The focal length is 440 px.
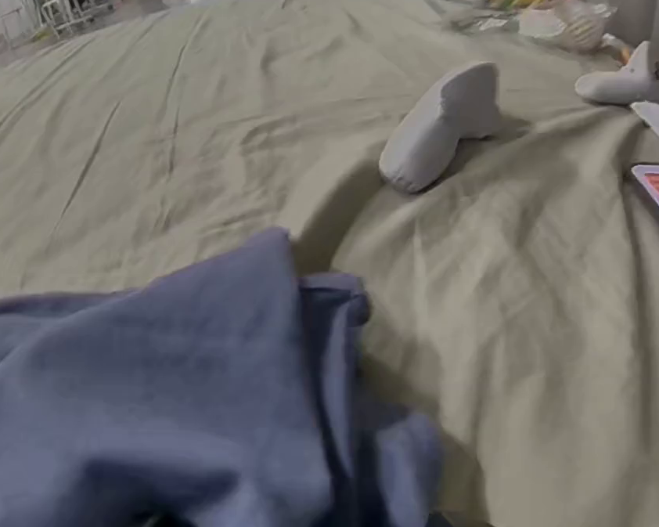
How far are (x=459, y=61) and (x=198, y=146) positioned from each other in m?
0.279

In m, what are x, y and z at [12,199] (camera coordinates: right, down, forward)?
(-0.269, -0.065, 0.318)

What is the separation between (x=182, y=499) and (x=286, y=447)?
0.137 ft

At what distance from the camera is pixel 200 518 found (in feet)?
0.414

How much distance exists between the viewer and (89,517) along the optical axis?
12.5 centimetres

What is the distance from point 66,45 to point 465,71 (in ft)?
3.140

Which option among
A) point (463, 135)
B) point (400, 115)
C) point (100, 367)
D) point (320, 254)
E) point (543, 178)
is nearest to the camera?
point (100, 367)

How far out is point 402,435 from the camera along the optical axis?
0.170 meters

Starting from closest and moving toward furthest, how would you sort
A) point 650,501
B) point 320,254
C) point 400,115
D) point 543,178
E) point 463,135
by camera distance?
point 650,501 < point 320,254 < point 543,178 < point 463,135 < point 400,115

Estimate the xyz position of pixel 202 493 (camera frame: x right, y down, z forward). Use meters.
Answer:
(-0.043, 0.077, 0.132)

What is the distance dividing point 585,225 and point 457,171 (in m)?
0.087

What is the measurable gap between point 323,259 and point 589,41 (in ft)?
1.585

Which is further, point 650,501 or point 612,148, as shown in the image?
point 612,148

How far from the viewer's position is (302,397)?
16.6 centimetres

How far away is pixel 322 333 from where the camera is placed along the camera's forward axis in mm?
195

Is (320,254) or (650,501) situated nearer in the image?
(650,501)

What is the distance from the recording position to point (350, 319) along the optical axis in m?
0.200

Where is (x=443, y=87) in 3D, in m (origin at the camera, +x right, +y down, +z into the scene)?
(0.077, -0.120, 0.282)

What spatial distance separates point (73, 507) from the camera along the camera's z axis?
0.124 meters

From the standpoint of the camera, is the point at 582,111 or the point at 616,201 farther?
the point at 582,111

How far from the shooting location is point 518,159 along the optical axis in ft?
0.937

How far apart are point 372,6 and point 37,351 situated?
2.173ft

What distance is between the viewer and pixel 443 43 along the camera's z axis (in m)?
0.466
